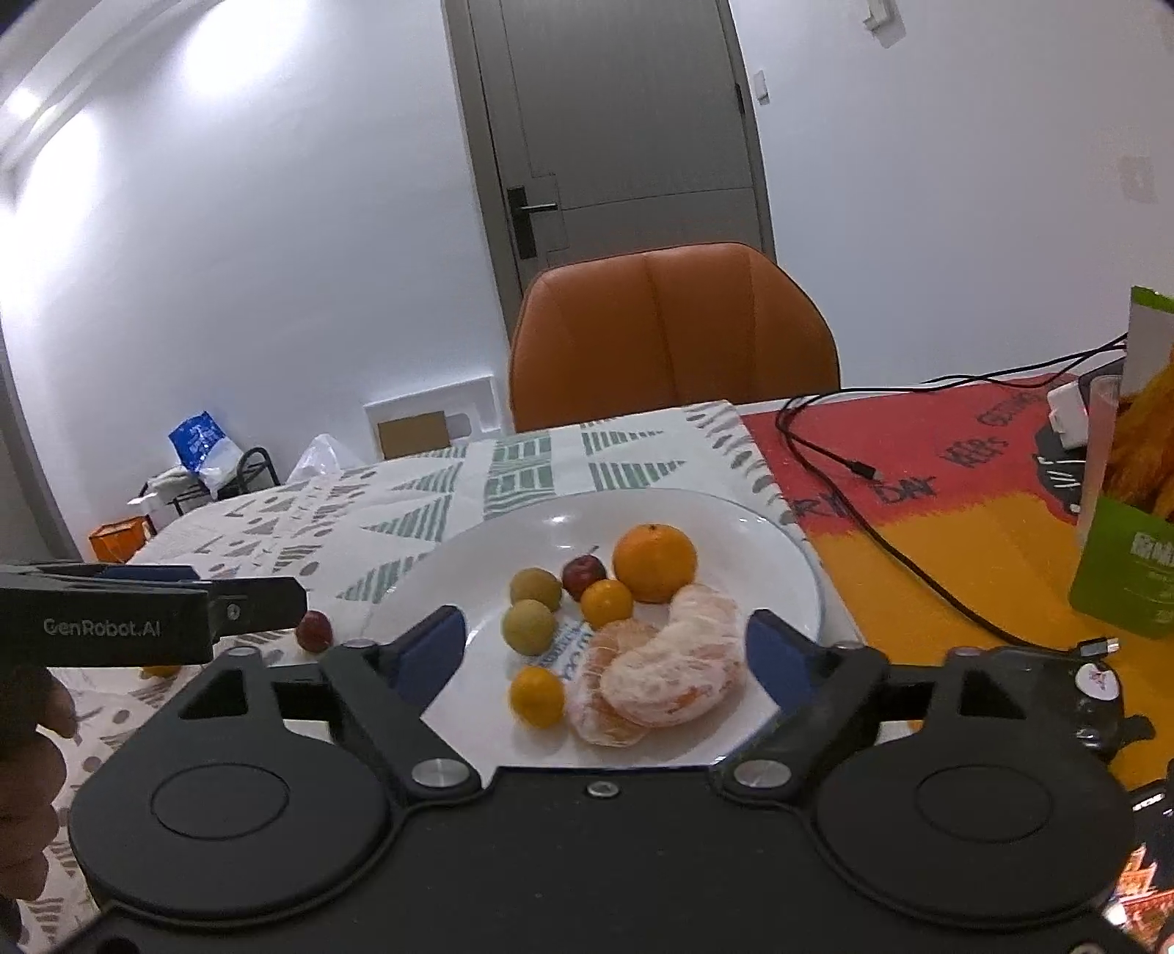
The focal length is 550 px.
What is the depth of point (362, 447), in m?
1.788
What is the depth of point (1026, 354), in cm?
62.7
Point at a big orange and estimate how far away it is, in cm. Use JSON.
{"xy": [654, 560], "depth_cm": 26.1}
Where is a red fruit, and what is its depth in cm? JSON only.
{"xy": [583, 574], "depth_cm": 27.7}
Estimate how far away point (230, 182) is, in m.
1.347
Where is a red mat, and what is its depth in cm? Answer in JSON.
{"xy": [954, 470], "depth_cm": 35.2}
